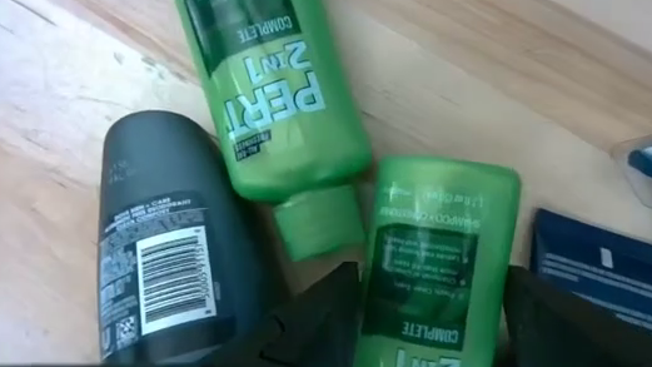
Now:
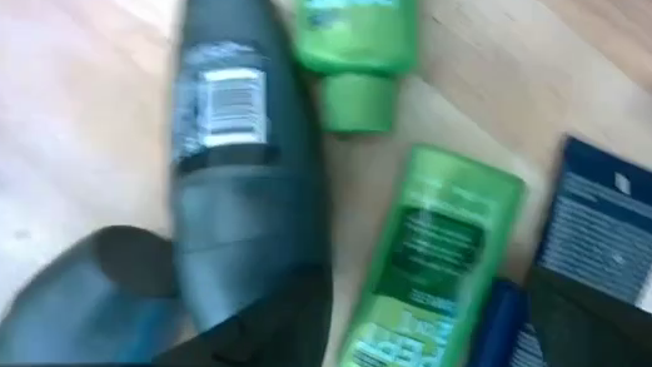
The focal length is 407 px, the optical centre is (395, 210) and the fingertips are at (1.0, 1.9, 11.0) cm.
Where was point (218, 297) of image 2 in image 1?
out of view
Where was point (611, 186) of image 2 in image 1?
[593, 261]
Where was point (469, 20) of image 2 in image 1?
[405, 109]
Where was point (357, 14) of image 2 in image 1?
[286, 130]
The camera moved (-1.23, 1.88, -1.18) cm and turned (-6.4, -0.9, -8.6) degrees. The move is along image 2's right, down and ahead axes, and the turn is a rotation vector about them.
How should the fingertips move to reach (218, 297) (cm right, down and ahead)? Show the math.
In image 1: out of view, so can't triangulate
Estimated depth ~ 10.3 cm
Right of the camera = (x - centre x) * depth / focal length = (218 - 395) * 10.3 / 407 = -4.5 cm
Down from the camera = (y - centre y) * depth / focal length = (297 - 210) * 10.3 / 407 = 2.2 cm
Offset = (right, down, depth) - fingertips = (-4.5, 2.2, 10.3) - (1.0, 1.9, 11.0) = (-5.5, 0.3, -0.7) cm
Would closing now pinch that exact spot? no
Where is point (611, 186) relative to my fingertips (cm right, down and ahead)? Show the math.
In image 1: (593, 261)
Lens distortion: small
Corrected for the turn = (593, 261) rotated by (6.4, 0.9, 8.6) degrees = (592, 245)
Shift in y = 245 - 186 = 59 px
Pixels from centre = 245 - 210 = 35 px
Depth = (focal length * move down - pixels from centre * move ahead) / shift = (407 * 1.88 - 35 * (-1.18)) / 59 = (765.16 - (-41.3)) / 59 = 806.46 / 59 = 13.7 cm
Right of the camera = (x - centre x) * depth / focal length = (611 - 395) * 13.7 / 407 = 7.3 cm
Down from the camera = (y - centre y) * depth / focal length = (186 - 210) * 13.7 / 407 = -0.8 cm
Offset = (right, down, depth) - fingertips = (7.3, -0.8, 13.7) - (1.0, 1.9, 11.0) = (6.3, -2.7, 2.7) cm
Would closing now pinch that exact spot? no
